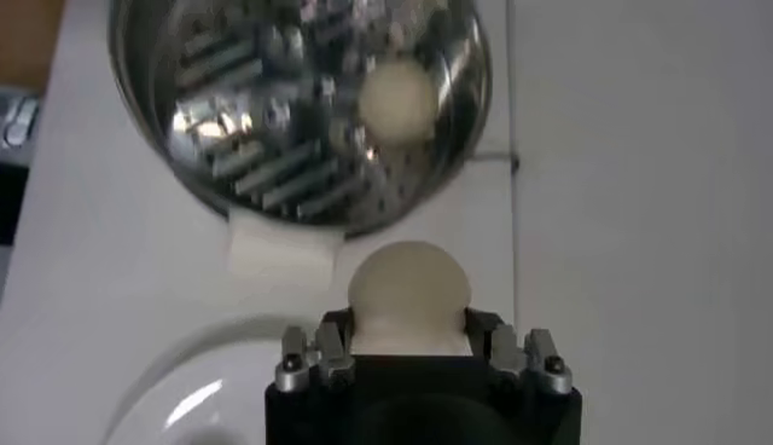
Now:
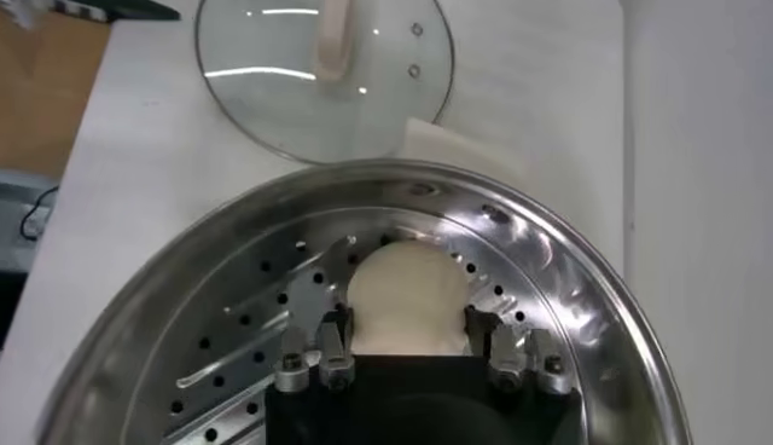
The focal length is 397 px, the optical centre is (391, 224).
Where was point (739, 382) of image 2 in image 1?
[592, 174]
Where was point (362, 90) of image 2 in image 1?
out of view
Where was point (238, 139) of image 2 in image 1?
out of view
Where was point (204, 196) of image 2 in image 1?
hidden
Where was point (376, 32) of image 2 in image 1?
out of view
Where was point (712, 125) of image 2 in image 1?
out of view
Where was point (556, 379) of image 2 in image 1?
on the gripper
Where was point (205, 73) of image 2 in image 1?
out of view
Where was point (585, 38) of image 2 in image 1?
out of view
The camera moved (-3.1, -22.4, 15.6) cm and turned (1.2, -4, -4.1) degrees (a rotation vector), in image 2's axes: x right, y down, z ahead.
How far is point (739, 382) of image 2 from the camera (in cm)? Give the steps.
Same point in image 1: (592, 174)
Lens distortion: small
With the camera's turn undone = (592, 174) rotated by (-1.2, 4, 4.1) degrees = (631, 197)
Shift in y = 197 - 382 = -185 px
Pixels from centre = 197 - 224 = -27 px
Depth = (focal length * move down - pixels from centre * move ahead) / shift = (397 * (-22.4) - (-27) * 15.6) / (-185) = (-8892.8 - (-421.2)) / (-185) = -8471.6 / (-185) = 45.8 cm
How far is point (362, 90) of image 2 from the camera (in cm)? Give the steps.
Same point in image 1: out of view, so can't triangulate
Depth by eye ≈ 43.0 cm
